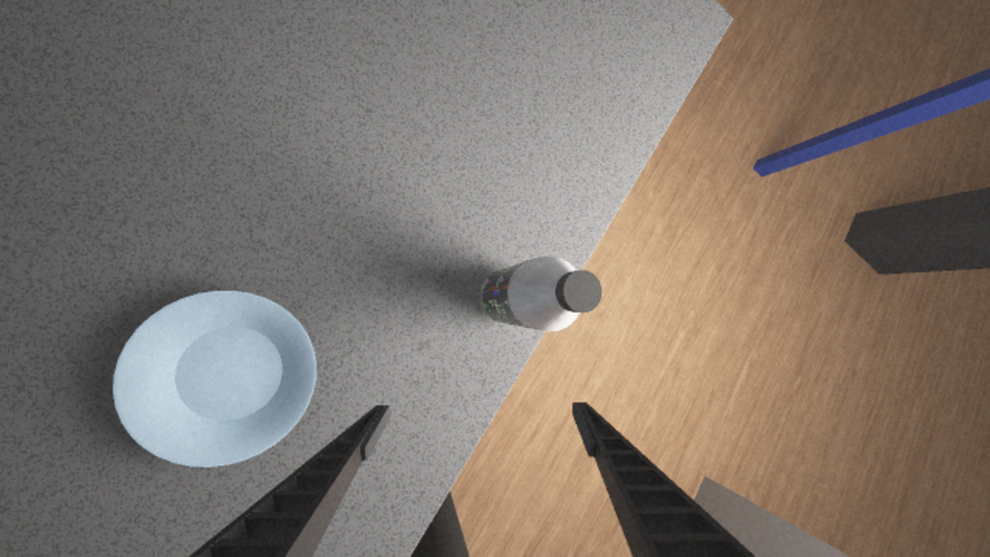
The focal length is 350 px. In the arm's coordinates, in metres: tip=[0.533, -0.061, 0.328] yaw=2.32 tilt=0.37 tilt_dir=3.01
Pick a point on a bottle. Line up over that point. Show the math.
Bottle: at (540, 294)
Where the gripper would land: (428, 344)
Gap right in the picture ≈ 0.070 m
Gap up in the picture ≈ 0.051 m
Picture right, in the arm's axes = (cos(yaw), sin(yaw)) = (cos(2.32), sin(2.32)) = (-0.681, 0.732)
Picture up, in the arm's axes = (-sin(yaw), cos(yaw)) = (-0.732, -0.681)
Move = gap right × picture right + gap up × picture up = 0.070 × (-0.681, 0.732) + 0.051 × (-0.732, -0.681) = (-0.085, 0.017) m
Target = tip + move = (0.533, -0.061) + (-0.085, 0.017) = (0.448, -0.044) m
Length of the move = √((-0.085)² + 0.017²) = 0.087 m
Lined up before the move (within 0.02 m)? 0.087 ≥ 0.02, so no
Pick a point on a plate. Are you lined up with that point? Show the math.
Plate: at (214, 378)
Where the gripper would land: (428, 344)
Gap right in the picture ≈ -0.199 m
Gap up in the picture ≈ -0.021 m
Picture right, in the arm's axes = (cos(yaw), sin(yaw)) = (cos(2.32), sin(2.32)) = (-0.681, 0.732)
Picture up, in the arm's axes = (-sin(yaw), cos(yaw)) = (-0.732, -0.681)
Move = gap right × picture right + gap up × picture up = -0.199 × (-0.681, 0.732) + (-0.021) × (-0.732, -0.681) = (0.151, -0.131) m
Target = tip + move = (0.533, -0.061) + (0.151, -0.131) = (0.684, -0.192) m
Length of the move = √(0.151² + (-0.131)²) = 0.200 m
Lined up (within 0.02 m)? 0.200 ≥ 0.02, so no
